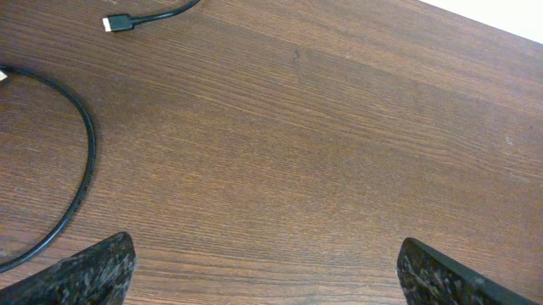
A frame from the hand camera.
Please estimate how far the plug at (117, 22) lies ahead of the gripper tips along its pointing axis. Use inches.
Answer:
9.0 in in the pointing direction.
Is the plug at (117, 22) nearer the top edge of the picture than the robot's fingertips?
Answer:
Yes.
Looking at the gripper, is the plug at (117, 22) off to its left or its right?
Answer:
Left, that's it.
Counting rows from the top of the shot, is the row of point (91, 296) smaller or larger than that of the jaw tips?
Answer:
The row number is larger for point (91, 296).
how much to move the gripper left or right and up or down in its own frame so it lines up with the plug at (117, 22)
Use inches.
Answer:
It's 6.0 in to the left and 2.7 in up.
